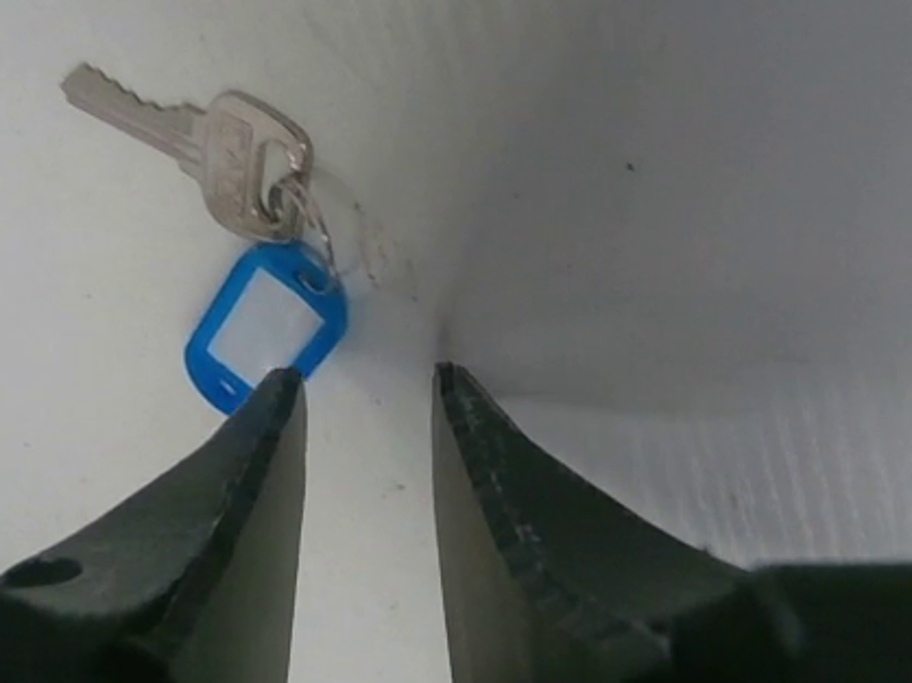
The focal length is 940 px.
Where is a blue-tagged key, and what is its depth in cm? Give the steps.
Pixel: (276, 324)
Edge pixels: (221, 290), (313, 371)
Size in pixels = sqrt((313 - 221)^2 + (371 - 290)^2) = 123 px
Physical size ≈ 2.2 cm
Distance from the camera = focal length * physical size / size in pixels = 940 * 2.2 / 123 = 16.8 cm
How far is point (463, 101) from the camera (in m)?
0.126
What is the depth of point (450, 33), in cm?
12.2
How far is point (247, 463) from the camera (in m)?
0.100
